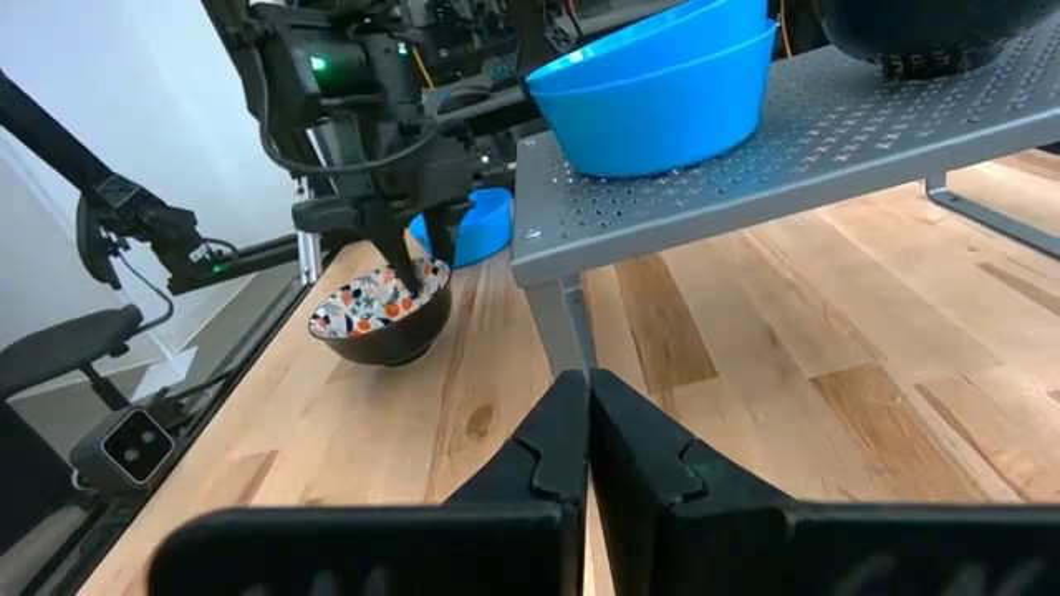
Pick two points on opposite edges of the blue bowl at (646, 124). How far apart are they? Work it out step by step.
Real size ≈ 9.7 cm
Opposite edges: (560, 143), (765, 82)
Apparent size = √((765 − 560)² + (143 − 82)²) = 214 px
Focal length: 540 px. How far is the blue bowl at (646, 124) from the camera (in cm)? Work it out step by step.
Distance from the camera = focal length × real size / apparent size = 540 × 9.7 / 214 = 24.5 cm
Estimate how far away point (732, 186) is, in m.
0.220
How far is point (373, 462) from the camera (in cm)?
35.0
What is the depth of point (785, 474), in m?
0.254
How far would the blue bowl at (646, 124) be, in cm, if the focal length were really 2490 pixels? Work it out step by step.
Distance from the camera = focal length × real size / apparent size = 2490 × 9.7 / 214 = 112.9 cm
